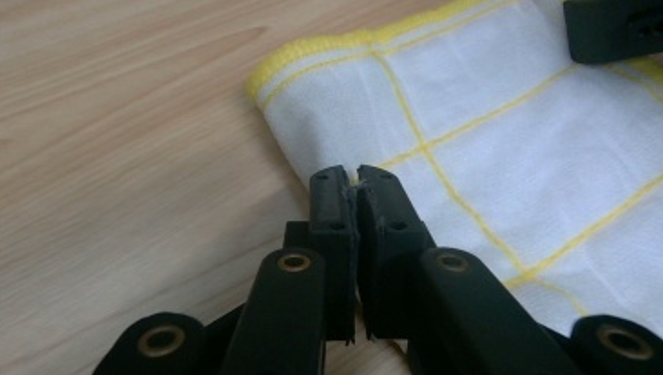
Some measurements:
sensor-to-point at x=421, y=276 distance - 7.1 cm.
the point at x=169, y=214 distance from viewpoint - 11.2 cm.
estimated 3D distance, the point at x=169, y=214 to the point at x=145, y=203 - 0.8 cm.
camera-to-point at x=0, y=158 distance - 11.2 cm.
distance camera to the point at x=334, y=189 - 9.2 cm.
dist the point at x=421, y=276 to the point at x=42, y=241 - 10.1 cm.
